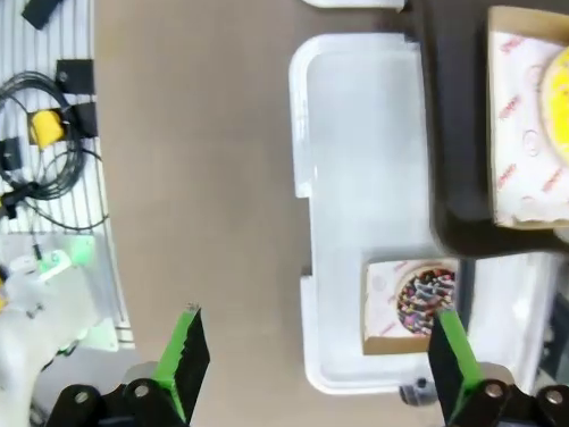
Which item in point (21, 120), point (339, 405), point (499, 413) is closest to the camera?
point (499, 413)

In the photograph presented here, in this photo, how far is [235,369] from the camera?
0.560m

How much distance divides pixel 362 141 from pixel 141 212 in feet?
0.950

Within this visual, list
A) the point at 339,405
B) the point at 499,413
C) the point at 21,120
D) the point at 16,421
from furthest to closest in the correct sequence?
the point at 21,120, the point at 339,405, the point at 16,421, the point at 499,413

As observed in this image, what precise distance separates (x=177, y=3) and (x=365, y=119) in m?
0.263

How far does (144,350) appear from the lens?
56.7 cm

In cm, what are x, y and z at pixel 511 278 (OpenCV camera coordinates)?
(29.9, 8.7, 48.4)

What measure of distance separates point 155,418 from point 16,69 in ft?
2.528

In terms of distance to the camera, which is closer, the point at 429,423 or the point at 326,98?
the point at 326,98

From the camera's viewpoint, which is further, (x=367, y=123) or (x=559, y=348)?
(x=559, y=348)

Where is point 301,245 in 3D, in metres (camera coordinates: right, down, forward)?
(0.021, 0.040, 0.503)

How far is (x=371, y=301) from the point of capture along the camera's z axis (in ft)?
1.643

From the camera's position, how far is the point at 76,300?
0.649 m

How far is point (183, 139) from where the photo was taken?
0.481 meters

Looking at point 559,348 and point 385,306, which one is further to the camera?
point 559,348

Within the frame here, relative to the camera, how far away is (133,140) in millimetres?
487

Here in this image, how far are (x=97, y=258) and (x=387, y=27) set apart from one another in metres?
0.605

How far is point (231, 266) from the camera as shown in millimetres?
518

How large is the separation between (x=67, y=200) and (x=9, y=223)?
16.1 cm

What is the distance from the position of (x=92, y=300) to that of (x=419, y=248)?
566 millimetres

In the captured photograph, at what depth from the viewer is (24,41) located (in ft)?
1.978

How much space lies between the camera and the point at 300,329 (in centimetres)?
53.3

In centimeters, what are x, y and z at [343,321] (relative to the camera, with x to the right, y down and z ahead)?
(7.5, 14.0, 51.5)
